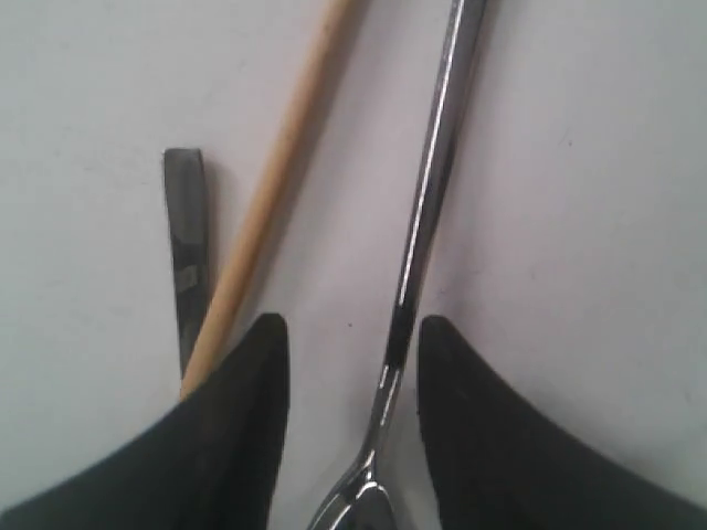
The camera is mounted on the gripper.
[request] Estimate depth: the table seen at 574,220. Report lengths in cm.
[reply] It's roughly 13.6 cm from the lens.
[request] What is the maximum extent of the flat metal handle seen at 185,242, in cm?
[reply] 5.0 cm end to end.
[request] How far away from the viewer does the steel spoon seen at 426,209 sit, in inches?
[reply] I'd estimate 5.4 in.
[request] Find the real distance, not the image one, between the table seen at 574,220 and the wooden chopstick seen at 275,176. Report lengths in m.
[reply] I'd say 0.076 m.
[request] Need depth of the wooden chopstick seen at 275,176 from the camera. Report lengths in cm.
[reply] It's roughly 13.9 cm from the lens.
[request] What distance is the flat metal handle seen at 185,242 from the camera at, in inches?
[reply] 5.5 in or so.
